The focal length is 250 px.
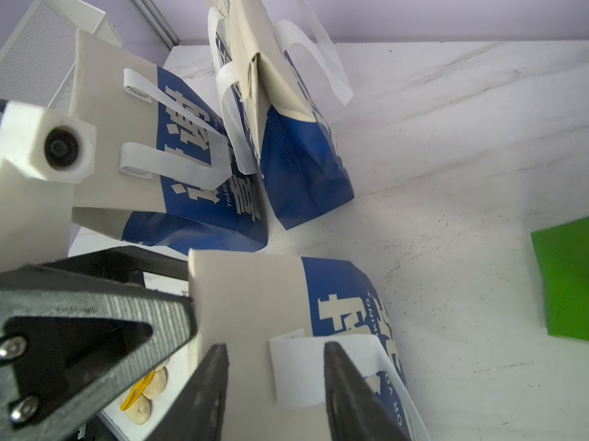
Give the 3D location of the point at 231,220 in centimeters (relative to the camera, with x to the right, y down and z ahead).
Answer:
(-7.9, 0.0, 30.1)

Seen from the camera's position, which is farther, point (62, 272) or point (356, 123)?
point (356, 123)

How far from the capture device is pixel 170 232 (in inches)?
11.64

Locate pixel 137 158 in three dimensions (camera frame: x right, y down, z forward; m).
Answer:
(-0.144, -0.054, 0.215)

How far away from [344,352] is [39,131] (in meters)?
0.156

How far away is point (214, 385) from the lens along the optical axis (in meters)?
0.075

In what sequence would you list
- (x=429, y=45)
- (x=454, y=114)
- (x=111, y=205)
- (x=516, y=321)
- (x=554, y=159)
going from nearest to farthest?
1. (x=111, y=205)
2. (x=516, y=321)
3. (x=554, y=159)
4. (x=454, y=114)
5. (x=429, y=45)

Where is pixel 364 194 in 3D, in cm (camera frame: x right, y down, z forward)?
(10.0, -3.5, 37.2)

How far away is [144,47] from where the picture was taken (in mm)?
594

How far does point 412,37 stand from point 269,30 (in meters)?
0.394

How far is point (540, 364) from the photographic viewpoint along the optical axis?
27.7cm

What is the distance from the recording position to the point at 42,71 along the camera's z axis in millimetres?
416

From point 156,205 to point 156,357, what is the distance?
160 millimetres

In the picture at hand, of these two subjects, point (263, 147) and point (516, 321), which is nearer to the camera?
point (263, 147)

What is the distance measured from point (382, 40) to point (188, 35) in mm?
484

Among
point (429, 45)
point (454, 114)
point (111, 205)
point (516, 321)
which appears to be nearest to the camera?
point (111, 205)

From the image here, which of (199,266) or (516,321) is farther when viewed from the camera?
(516,321)

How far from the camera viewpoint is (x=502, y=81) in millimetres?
364

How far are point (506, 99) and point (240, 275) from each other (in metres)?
0.426

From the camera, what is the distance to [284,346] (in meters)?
0.121

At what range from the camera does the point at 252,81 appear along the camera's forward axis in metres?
0.146

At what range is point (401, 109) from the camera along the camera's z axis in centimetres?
39.3

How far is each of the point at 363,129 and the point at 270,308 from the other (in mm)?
348
